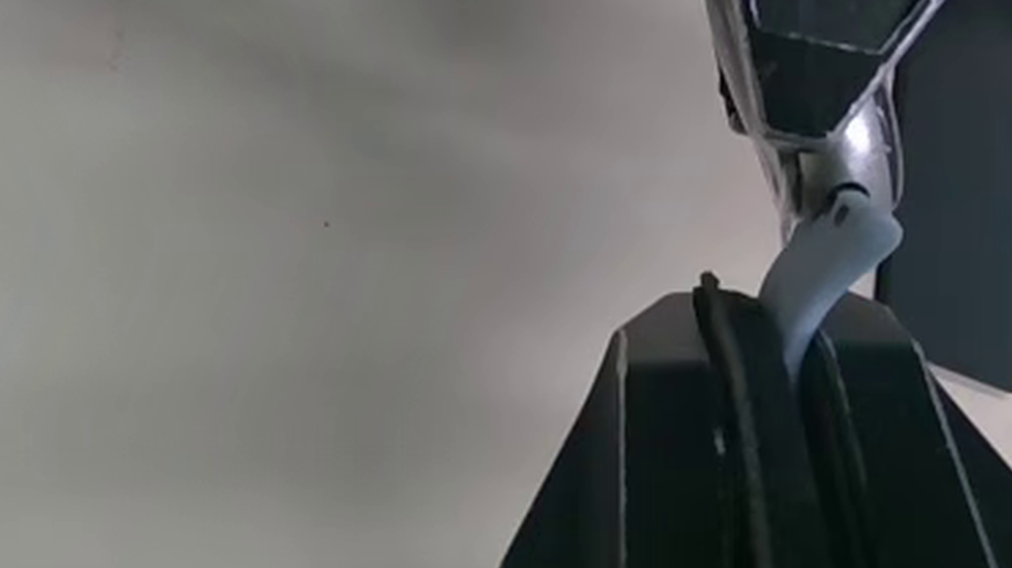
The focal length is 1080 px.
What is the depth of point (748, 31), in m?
0.07
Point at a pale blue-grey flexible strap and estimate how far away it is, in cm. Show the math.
Position in the image: (852, 236)
Edge pixels: (779, 323), (874, 204)
Apparent span = √((874 − 779)² + (323 − 204)²) = 152 px
True span ≈ 1.1 cm
Distance = focal length × true span ÷ apparent span = 1080 × 1.1 ÷ 152 = 7.8 cm
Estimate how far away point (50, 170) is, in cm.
12.4
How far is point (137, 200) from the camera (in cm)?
13.0
